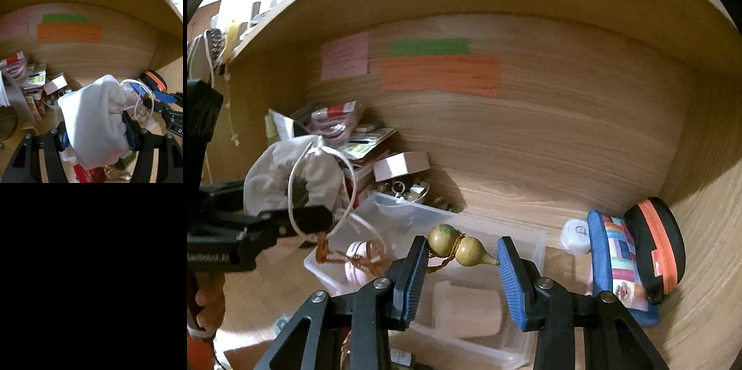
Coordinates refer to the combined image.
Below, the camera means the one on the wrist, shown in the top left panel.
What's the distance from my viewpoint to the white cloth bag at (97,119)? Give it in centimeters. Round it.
It's 8 centimeters away.

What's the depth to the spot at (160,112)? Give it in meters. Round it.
Around 0.12 meters.

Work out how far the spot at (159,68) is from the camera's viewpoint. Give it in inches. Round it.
The depth is 14 inches.

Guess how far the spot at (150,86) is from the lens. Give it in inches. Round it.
It's roughly 14 inches from the lens.

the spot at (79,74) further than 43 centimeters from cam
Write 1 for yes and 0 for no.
0

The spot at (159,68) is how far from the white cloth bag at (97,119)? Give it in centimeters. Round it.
They're about 45 centimeters apart.

